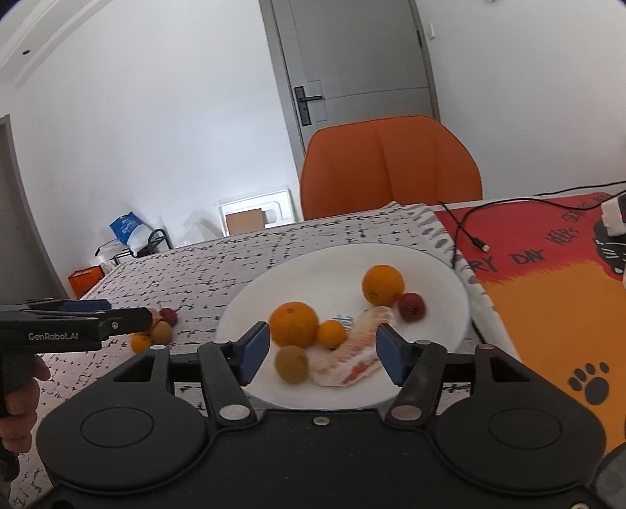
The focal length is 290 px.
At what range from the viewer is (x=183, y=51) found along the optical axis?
4.279 ft

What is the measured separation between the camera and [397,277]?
0.801 ft

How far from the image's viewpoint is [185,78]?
139.1cm

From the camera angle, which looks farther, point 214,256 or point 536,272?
point 214,256

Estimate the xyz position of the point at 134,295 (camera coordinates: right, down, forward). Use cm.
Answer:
(-30.4, 6.0, 40.0)

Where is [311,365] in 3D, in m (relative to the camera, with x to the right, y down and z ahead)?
(-0.008, 0.079, 0.206)

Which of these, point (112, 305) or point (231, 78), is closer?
point (112, 305)

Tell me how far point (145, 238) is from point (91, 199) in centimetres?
69.3

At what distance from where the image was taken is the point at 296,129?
153.9 centimetres

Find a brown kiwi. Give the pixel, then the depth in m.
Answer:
[291, 364], 0.197 m

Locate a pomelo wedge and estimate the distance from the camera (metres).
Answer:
(352, 360), 0.194 metres

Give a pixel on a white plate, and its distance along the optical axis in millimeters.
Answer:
(430, 270), 249 millimeters

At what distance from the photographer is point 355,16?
1218 millimetres

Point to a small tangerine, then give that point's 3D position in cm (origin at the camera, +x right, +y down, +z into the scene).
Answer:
[331,334], at (0.8, 5.8, 22.1)

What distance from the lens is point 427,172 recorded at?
720mm

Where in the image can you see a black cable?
(465, 231)

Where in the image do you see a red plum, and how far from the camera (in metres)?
(411, 307), 0.227 metres

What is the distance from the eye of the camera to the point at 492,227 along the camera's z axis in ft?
1.24

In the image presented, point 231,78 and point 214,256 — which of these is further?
point 231,78

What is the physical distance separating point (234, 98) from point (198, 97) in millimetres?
233

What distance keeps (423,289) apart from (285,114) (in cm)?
153.7

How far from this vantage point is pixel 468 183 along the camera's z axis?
0.66 m

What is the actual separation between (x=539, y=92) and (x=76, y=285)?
126.24 inches
